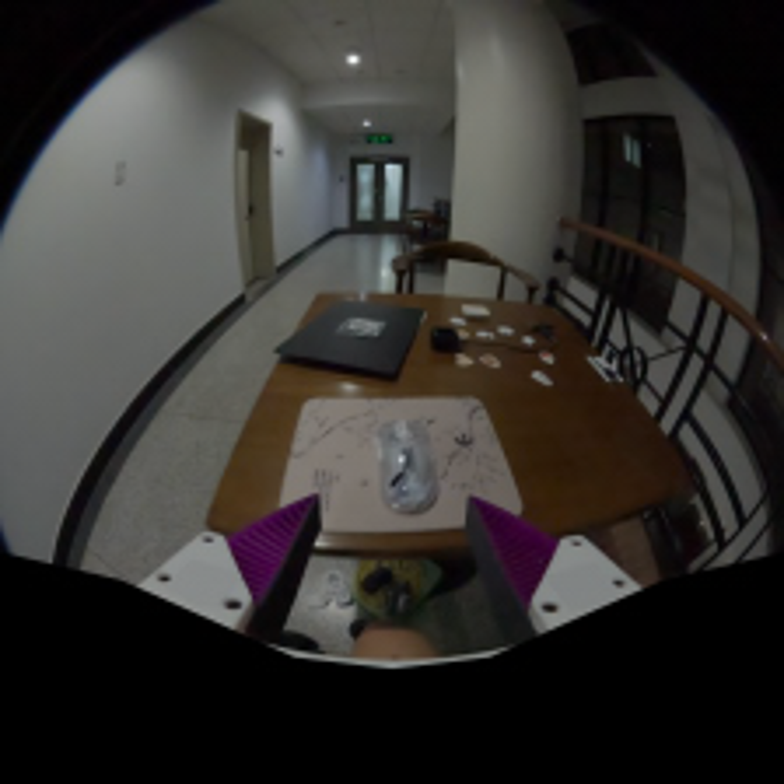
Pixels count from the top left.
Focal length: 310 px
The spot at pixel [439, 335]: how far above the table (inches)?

It's 1.0 inches up.

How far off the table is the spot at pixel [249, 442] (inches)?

It's 0.0 inches up.

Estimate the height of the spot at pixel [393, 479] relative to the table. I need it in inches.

Its height is 0.9 inches.

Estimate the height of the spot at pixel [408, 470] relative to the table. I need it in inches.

It's 1.0 inches up.

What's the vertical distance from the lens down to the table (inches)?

It's 11.1 inches up.

